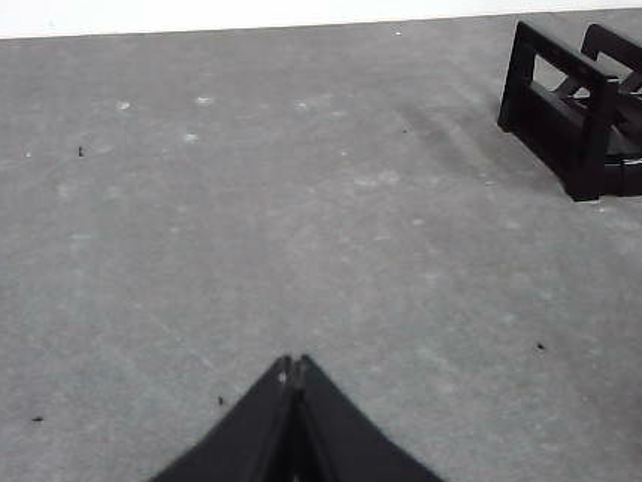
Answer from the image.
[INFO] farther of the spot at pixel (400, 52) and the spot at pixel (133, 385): the spot at pixel (400, 52)
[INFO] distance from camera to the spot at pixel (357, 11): 75 cm
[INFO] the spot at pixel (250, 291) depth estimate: 34 cm
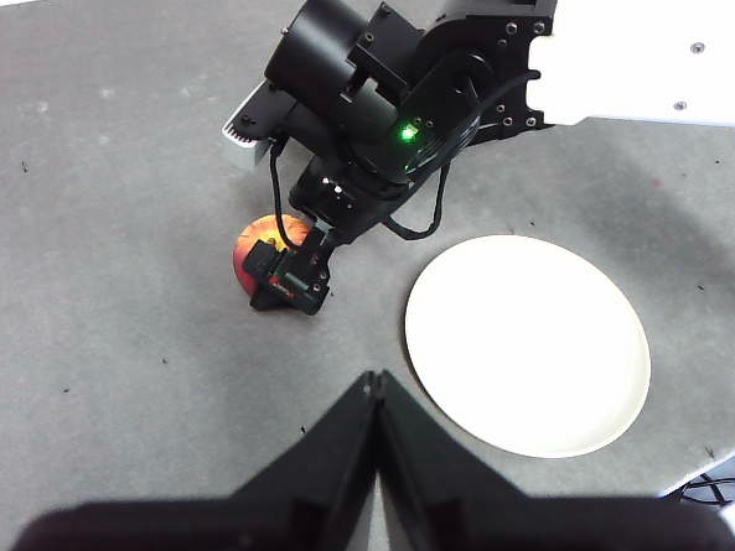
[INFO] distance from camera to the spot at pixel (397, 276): 51 cm
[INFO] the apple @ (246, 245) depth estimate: 44 cm
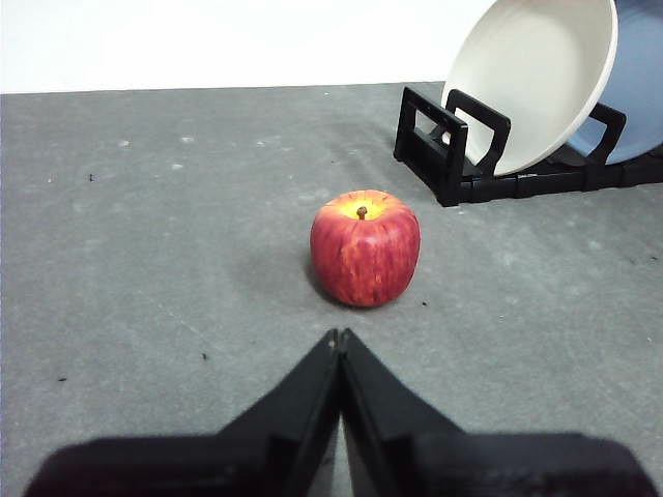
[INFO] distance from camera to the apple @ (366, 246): 28 cm
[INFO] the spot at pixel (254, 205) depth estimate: 42 cm
